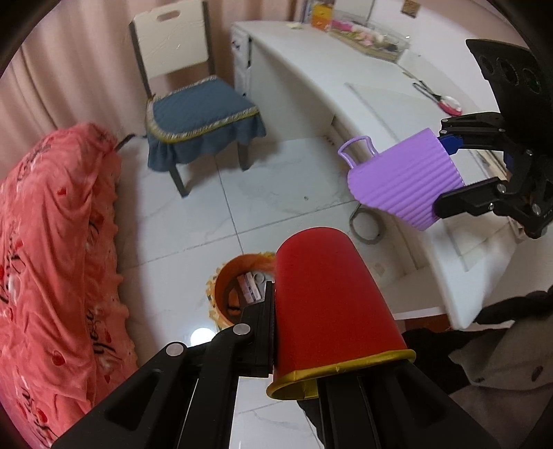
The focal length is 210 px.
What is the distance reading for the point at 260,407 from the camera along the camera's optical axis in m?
0.680

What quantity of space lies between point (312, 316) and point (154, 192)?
1181 mm

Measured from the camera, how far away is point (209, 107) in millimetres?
710

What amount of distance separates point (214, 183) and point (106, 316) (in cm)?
81.5

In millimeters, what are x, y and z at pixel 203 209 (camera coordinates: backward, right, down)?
(-993, -349, -140)

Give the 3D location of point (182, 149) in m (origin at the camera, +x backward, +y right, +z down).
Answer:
(-0.712, -0.352, -0.340)

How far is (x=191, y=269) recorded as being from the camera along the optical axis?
0.878m

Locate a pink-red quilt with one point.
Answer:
(52, 242)

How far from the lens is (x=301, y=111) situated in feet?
3.333

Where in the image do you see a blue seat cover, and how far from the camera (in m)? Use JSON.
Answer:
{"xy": [200, 114], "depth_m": 0.689}

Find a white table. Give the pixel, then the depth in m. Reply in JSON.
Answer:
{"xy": [363, 104], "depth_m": 0.327}

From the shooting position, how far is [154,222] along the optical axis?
94.2cm

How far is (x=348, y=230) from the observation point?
1008mm

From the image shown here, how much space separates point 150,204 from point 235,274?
0.639 metres

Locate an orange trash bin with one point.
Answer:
[228,287]

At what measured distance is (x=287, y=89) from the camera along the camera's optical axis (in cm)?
85.3

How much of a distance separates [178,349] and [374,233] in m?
1.093

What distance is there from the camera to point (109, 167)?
81.5cm

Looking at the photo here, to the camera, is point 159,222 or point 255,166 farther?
point 255,166

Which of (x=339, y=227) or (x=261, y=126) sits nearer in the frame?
(x=261, y=126)

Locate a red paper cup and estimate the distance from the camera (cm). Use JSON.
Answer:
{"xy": [328, 304], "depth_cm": 7.3}

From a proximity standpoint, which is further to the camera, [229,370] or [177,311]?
[177,311]
